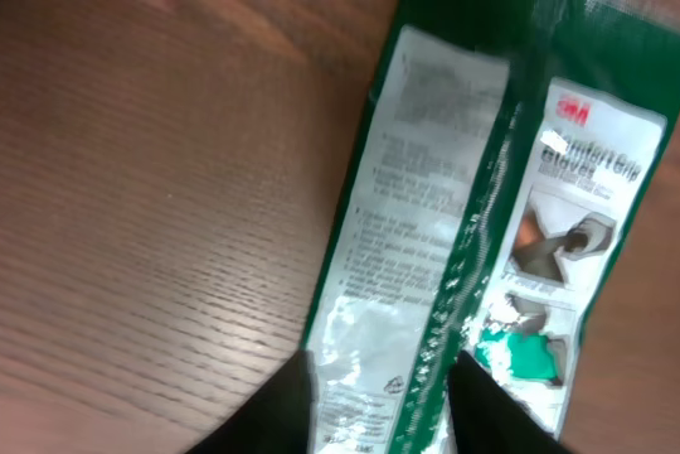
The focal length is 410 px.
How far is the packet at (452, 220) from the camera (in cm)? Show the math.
Actual span ≈ 13.1 cm
Opposite edges: (345, 185), (607, 272)
Span in the image = √((607 - 345)² + (272 - 185)²) = 276 px
Depth = focal length · actual span / span in the image = 410 · 13.1 / 276 = 19.5 cm
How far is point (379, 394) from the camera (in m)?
0.188
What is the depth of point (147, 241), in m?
0.182
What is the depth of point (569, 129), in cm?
18.0
